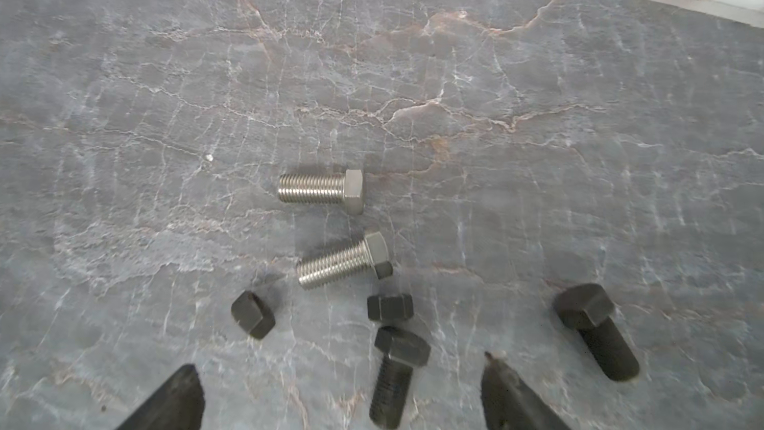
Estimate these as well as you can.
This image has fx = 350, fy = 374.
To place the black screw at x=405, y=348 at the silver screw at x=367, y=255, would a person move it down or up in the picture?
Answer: up
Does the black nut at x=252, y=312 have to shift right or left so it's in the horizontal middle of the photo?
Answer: right
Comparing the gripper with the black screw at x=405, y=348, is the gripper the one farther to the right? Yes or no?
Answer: no
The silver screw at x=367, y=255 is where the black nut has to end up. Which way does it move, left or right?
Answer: right
